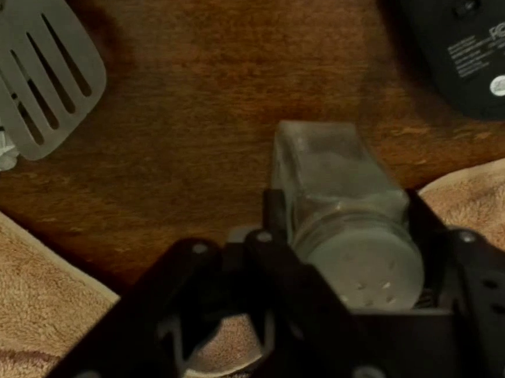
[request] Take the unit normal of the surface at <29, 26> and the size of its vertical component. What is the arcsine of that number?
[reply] About 71°.
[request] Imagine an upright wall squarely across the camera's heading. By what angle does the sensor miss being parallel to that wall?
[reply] About 63°.
